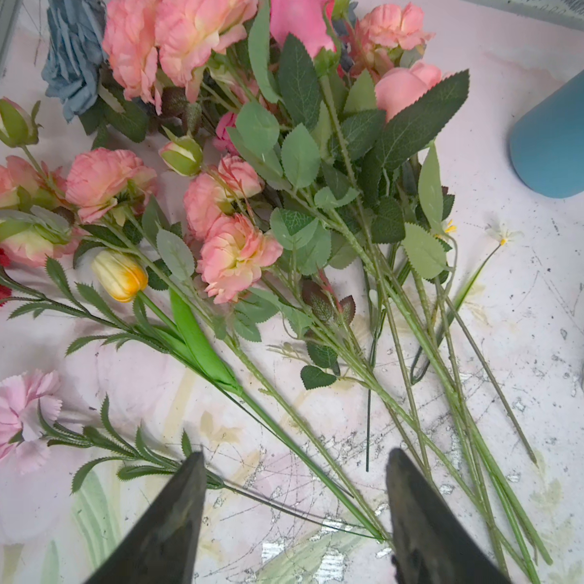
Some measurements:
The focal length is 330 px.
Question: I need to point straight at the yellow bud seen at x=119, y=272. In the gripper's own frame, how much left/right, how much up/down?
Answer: 14.0 centimetres left, then 2.2 centimetres down

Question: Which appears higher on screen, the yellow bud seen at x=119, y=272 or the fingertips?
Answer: the yellow bud seen at x=119, y=272

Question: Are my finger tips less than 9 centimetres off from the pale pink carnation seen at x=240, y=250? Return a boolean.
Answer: false

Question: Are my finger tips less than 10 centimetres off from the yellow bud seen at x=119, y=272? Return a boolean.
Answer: false

